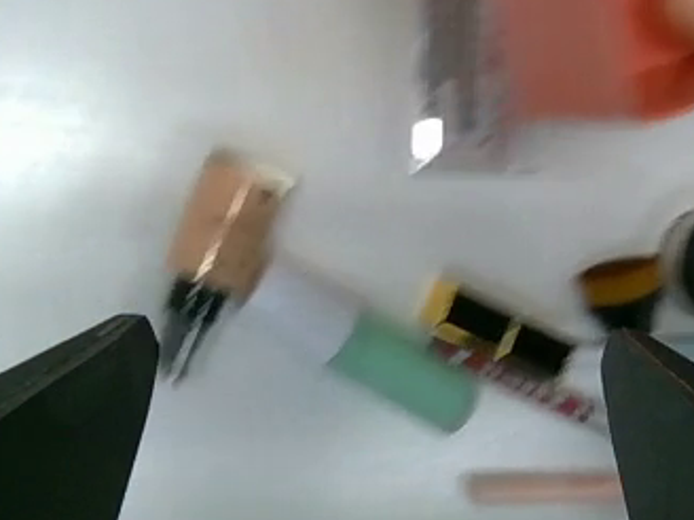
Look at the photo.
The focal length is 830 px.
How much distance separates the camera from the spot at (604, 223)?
Roughly 0.424 m.
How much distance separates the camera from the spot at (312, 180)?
Roughly 0.376 m.
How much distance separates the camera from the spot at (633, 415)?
Roughly 0.129 m.
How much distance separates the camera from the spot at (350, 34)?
Roughly 0.376 m.
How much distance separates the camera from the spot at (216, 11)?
Roughly 0.358 m.
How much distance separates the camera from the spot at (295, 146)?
Roughly 0.372 m.
